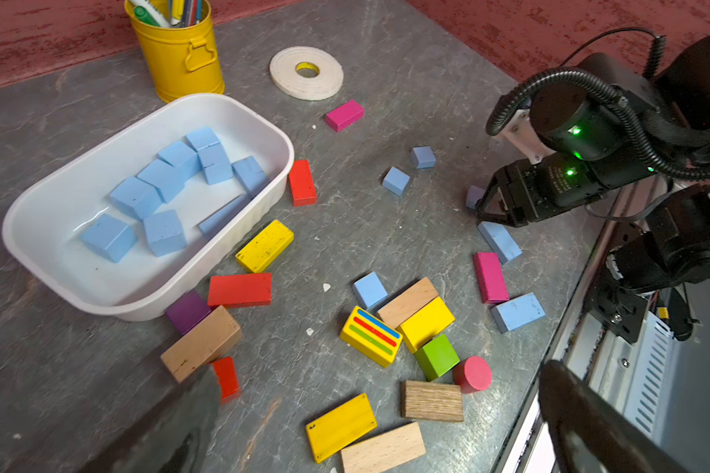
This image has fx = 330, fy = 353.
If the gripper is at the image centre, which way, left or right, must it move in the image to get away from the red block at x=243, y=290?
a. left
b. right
b. right

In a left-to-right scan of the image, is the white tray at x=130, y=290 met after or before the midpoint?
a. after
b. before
b. before

